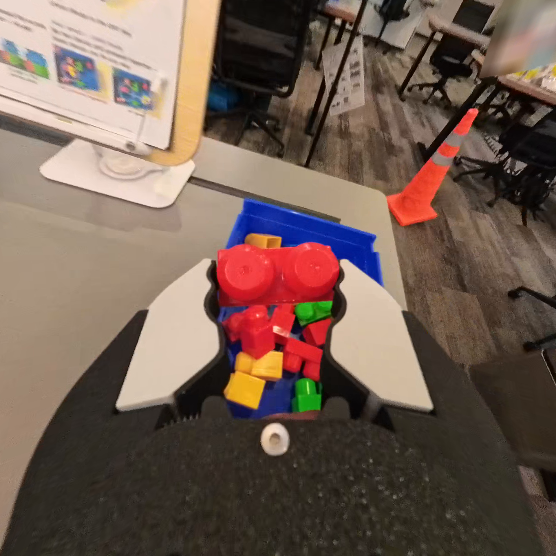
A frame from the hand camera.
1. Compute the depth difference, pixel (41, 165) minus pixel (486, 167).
-1975 millimetres
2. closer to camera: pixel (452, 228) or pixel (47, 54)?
pixel (47, 54)
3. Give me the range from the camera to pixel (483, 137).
3291 millimetres
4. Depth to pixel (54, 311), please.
300 millimetres
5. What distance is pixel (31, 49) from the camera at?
273 millimetres
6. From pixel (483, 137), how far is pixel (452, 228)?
2559 millimetres
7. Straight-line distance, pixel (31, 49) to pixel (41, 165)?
208 millimetres
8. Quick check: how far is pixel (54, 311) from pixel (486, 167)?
3411 millimetres
